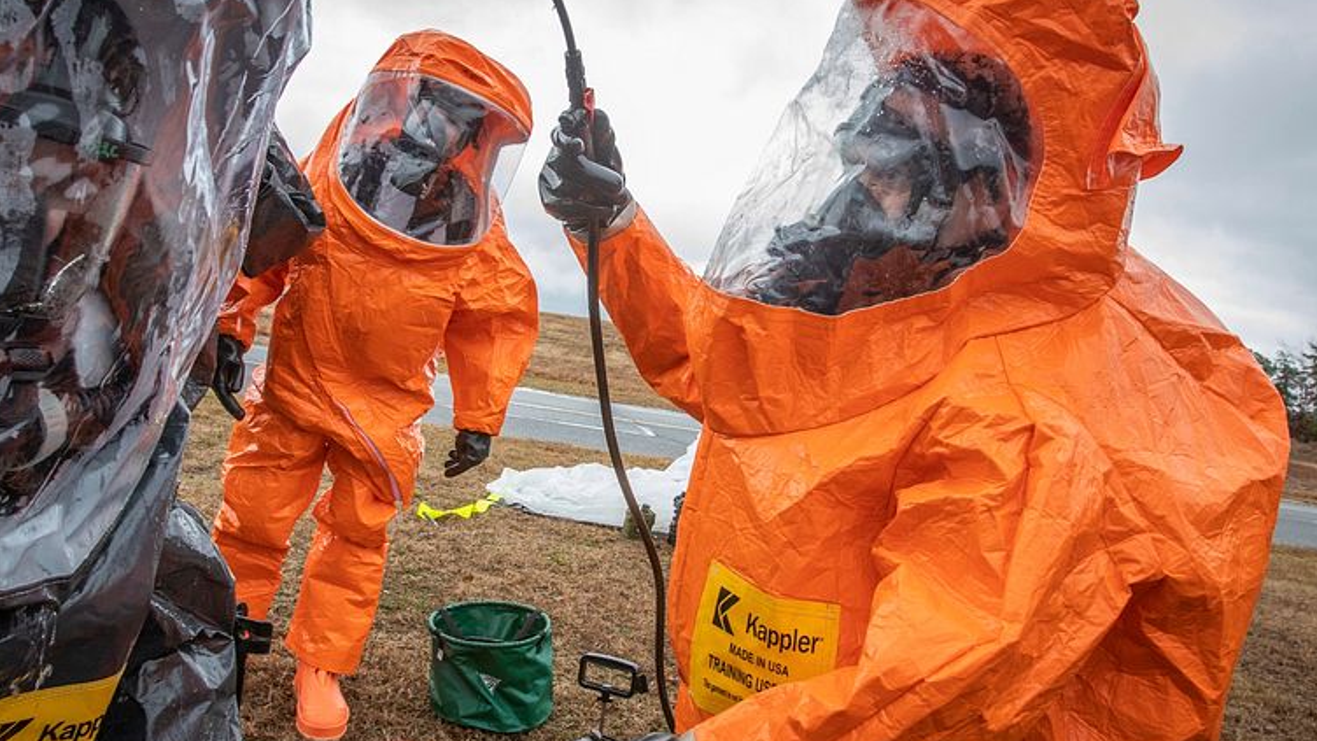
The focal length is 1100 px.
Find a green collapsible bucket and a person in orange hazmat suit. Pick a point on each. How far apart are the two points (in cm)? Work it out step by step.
Green collapsible bucket: at (491, 666), depth: about 273.6 cm
Person in orange hazmat suit: at (379, 342), depth: about 283.7 cm
Gap across the image: about 84.6 cm
Depth gap = 283.7 - 273.6 = 10.1 cm
Straight-line distance = sqrt(gap across the image^2 + depth gap^2) = sqrt(84.6^2 + 10.1^2) = 85.2 cm
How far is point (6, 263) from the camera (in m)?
1.139
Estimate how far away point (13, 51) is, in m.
1.120
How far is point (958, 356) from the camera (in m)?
1.673
